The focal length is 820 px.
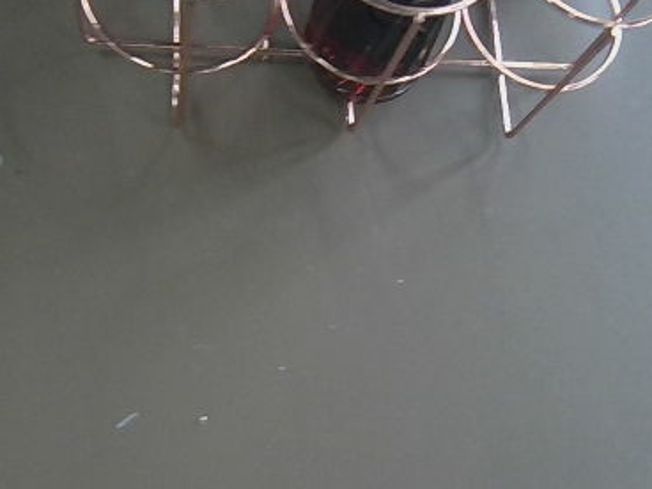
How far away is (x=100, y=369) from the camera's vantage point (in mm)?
372

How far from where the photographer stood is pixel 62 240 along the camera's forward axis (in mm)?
385

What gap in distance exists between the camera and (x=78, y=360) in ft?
1.218

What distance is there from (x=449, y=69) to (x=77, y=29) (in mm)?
194

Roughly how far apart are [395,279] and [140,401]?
0.446ft

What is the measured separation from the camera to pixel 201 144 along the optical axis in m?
0.412

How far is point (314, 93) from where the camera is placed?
0.433 meters

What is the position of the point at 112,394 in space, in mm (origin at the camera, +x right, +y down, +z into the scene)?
(-95, 67, 370)

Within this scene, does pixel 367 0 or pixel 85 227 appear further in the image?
pixel 85 227

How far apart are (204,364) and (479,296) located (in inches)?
5.62

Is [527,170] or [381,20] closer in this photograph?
[381,20]

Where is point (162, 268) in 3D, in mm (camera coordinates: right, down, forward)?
(-77, 11, 391)

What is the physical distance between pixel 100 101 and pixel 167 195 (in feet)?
0.187

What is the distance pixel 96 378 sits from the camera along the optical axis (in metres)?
0.371

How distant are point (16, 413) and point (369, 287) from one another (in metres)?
0.170

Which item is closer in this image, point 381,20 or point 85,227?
point 381,20

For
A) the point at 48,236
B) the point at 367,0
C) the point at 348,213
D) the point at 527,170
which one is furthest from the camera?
the point at 527,170

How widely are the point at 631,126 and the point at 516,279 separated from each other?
4.81 inches

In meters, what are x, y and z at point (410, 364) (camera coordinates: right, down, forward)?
(0.041, 0.059, 0.402)

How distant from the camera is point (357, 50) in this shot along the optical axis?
1.267 ft

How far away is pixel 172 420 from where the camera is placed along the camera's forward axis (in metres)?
0.372

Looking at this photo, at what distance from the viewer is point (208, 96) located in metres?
0.420

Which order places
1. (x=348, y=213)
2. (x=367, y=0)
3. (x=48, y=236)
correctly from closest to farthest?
(x=367, y=0), (x=48, y=236), (x=348, y=213)
